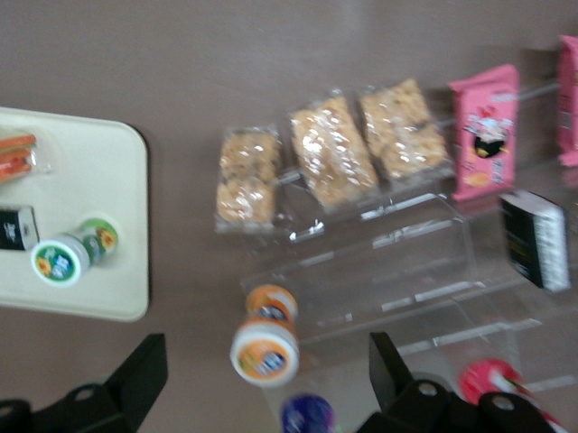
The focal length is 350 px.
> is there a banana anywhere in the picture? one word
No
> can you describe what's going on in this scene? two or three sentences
A gripper is hovering over a grey-brown surface with snacks and small containers on it. A pale tray on the left holds a few items, while a clear plastic organizer on the right has wrapped snack bars, pink packets and a black and white box in and around it. Some small round-lidded bottles sit nearer the gripper.
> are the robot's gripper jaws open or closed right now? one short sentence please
The gripper jaws are open.
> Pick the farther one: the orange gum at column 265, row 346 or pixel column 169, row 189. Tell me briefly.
I think pixel column 169, row 189.
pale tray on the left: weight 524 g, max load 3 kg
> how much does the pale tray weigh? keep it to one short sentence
The pale tray weighs 524 g.
